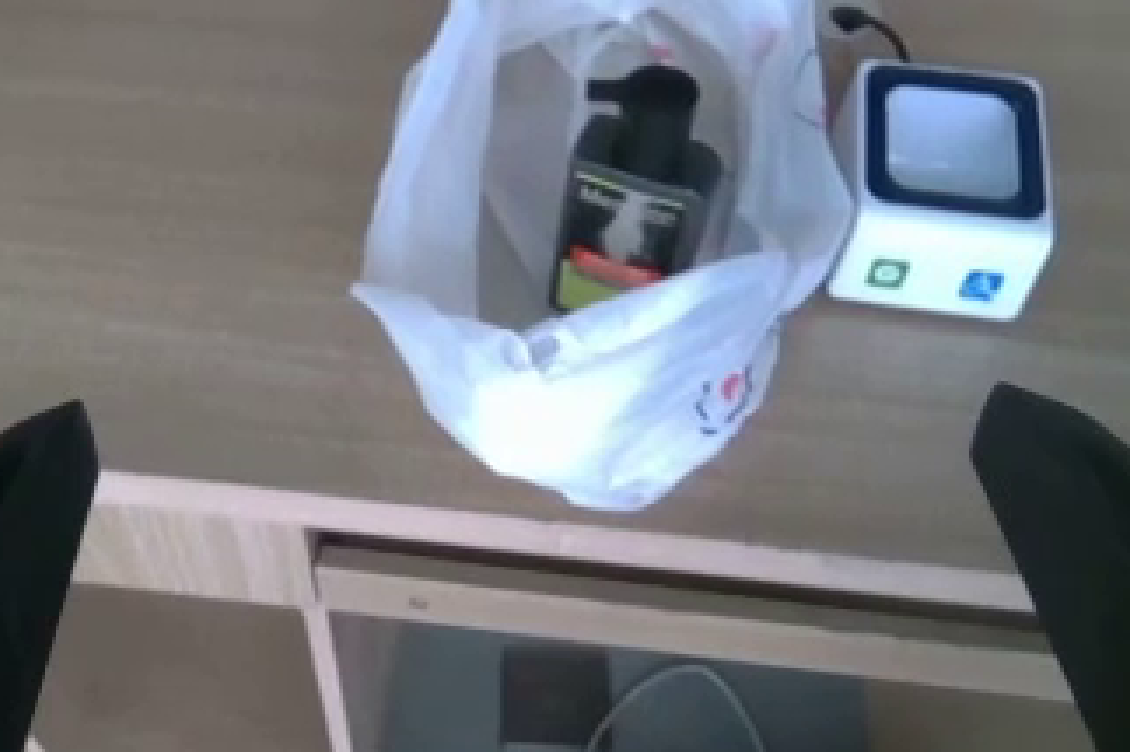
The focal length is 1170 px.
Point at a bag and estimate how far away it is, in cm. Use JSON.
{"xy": [568, 389], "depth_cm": 43.3}
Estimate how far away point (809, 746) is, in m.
1.194
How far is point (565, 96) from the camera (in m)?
0.660
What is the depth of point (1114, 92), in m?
0.680
